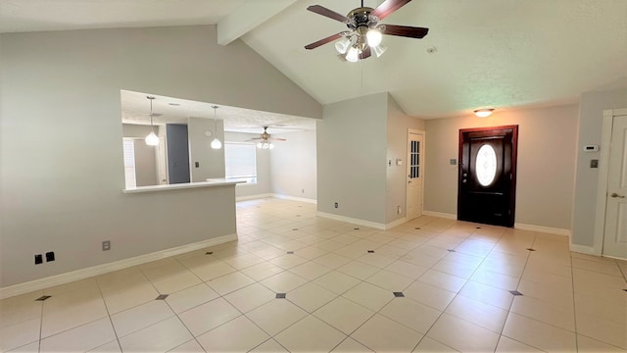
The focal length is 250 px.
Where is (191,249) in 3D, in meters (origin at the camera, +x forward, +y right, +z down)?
(4.12, -1.99, 1.19)

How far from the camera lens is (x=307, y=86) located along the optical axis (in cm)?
557

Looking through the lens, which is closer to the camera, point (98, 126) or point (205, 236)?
point (98, 126)

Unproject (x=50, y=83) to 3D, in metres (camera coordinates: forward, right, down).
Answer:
(2.93, -3.05, -1.07)

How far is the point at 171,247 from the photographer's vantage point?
155 inches

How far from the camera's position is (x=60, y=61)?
9.77ft

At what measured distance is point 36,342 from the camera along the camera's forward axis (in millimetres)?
2076

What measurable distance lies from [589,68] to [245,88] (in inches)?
202

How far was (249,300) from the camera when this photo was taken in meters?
2.66

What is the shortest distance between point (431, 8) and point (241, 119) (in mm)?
4352

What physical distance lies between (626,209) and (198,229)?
6504 millimetres

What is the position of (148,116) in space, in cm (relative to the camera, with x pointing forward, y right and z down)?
(555, -362, -132)

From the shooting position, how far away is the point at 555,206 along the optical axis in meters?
4.93

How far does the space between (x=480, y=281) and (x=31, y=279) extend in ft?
17.2

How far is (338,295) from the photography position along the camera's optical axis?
9.04 feet

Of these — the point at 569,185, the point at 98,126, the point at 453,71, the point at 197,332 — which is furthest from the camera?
the point at 569,185

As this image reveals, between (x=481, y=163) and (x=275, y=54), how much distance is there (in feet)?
16.5

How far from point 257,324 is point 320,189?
4.31 m

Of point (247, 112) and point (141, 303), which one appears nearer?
point (141, 303)

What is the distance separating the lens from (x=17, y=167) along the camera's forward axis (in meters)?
2.79

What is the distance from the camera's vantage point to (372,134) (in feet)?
17.3

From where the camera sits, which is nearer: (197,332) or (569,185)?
(197,332)

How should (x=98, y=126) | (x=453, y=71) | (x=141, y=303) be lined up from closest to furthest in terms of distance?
(x=141, y=303)
(x=98, y=126)
(x=453, y=71)
